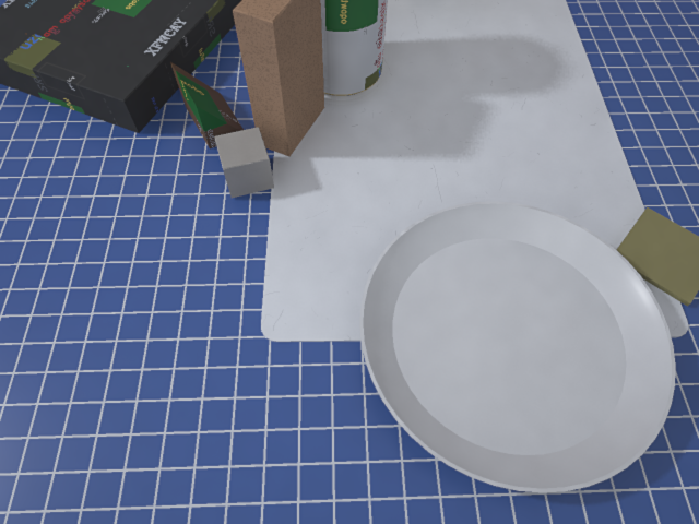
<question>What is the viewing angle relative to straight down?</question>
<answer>31 degrees</answer>
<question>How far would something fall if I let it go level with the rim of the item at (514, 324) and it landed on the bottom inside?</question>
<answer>0.5 inches</answer>
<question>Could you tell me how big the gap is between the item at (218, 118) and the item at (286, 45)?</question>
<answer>0.6 inches</answer>
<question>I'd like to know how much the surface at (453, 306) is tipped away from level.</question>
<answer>0 degrees</answer>
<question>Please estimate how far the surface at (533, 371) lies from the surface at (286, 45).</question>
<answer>9.2 inches</answer>
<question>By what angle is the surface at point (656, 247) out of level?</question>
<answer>0 degrees</answer>
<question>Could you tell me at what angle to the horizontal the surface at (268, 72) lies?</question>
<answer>90 degrees</answer>
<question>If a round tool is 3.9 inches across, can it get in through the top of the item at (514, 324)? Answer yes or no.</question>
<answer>yes</answer>
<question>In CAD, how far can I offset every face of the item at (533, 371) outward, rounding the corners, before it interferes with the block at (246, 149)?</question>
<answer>3.7 inches</answer>
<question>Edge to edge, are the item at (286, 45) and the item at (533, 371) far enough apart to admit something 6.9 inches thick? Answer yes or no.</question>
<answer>no</answer>
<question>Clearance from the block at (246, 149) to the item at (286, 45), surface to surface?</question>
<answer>0.3 inches</answer>
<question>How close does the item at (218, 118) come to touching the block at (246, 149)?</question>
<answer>0.8 inches</answer>
